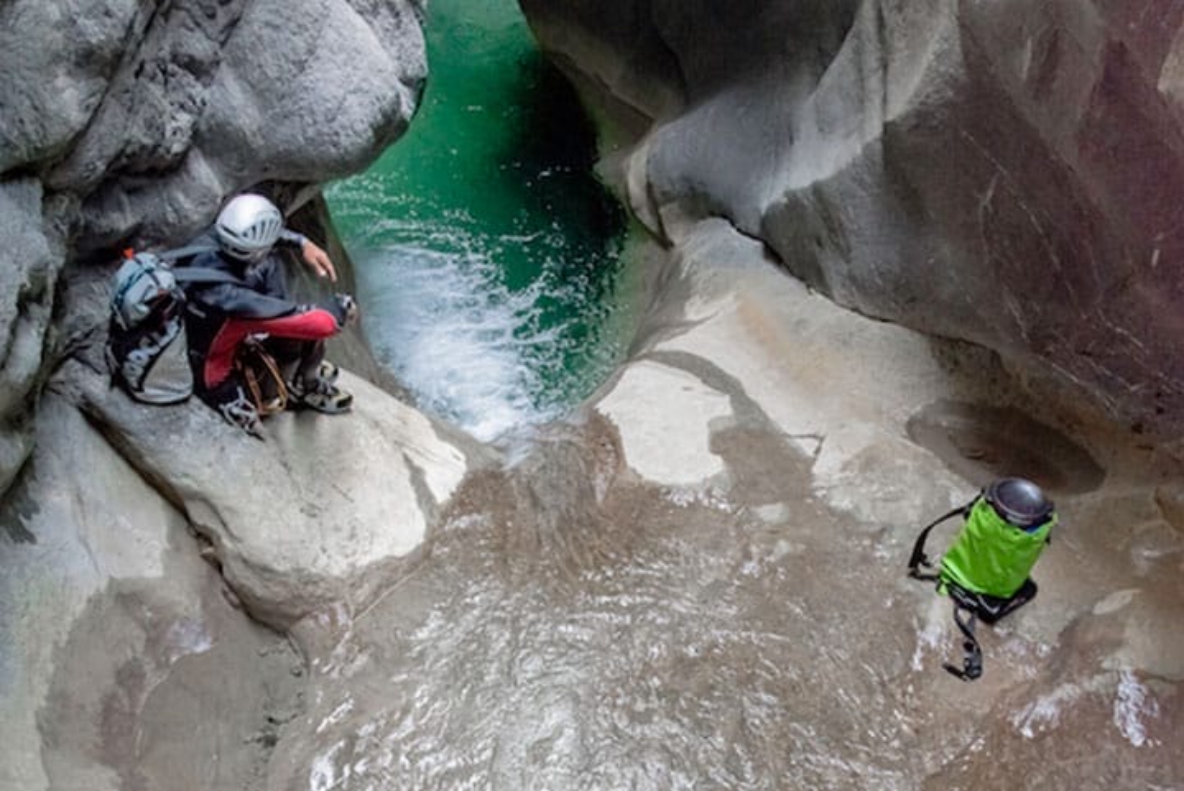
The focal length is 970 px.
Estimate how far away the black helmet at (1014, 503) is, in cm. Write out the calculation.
Edge pixels: (1000, 479), (1041, 524)
Actual size ~ 28.0 cm
Apparent size = sqrt((1041 - 1000)**2 + (524 - 479)**2) = 61 px
Depth = focal length * actual size / apparent size = 970 * 28.0 / 61 = 445.2 cm
